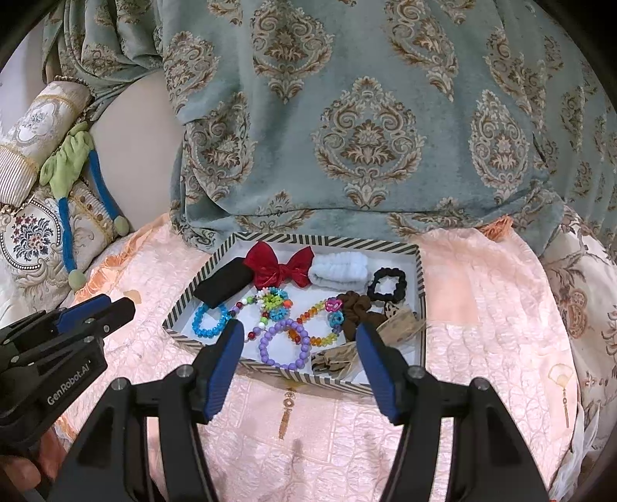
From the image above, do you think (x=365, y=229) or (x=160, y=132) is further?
(x=160, y=132)

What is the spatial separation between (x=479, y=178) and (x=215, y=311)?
1.776 ft

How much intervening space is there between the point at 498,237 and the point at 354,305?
1.138ft

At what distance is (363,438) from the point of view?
18.0cm

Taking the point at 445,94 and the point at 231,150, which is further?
the point at 231,150

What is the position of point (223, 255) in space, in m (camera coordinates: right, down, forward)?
(-0.133, -0.016, 0.410)

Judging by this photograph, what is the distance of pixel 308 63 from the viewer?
13.86 inches

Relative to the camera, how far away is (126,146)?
536 millimetres

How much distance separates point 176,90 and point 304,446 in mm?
681

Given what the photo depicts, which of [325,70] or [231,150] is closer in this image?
[325,70]

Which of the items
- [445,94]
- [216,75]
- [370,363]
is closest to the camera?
[370,363]

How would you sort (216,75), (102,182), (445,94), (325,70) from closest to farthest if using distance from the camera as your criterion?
(445,94), (325,70), (216,75), (102,182)

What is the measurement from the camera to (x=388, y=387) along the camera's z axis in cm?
7.1

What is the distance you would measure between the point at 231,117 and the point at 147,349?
48.3 cm

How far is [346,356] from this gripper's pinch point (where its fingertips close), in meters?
0.128

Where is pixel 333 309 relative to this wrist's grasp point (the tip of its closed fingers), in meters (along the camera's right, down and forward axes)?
(0.043, 0.020, 0.161)

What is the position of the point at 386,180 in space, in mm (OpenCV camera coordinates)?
(167, -158, 403)

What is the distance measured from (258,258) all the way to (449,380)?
0.311 m

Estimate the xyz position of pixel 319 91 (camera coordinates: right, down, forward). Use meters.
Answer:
(0.043, -0.340, 0.374)

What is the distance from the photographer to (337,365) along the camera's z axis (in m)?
0.233

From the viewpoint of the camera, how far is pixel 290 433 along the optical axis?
0.644 feet

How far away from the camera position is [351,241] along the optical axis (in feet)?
1.210

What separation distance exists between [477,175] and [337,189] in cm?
29.3

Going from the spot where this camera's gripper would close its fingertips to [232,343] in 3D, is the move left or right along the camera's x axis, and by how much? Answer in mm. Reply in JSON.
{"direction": "left", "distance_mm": 31}

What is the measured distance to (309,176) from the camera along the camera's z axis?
0.432 m

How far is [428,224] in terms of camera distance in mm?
367

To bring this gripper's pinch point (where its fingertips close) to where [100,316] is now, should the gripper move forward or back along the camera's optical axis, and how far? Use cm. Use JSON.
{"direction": "back", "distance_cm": 1.8}
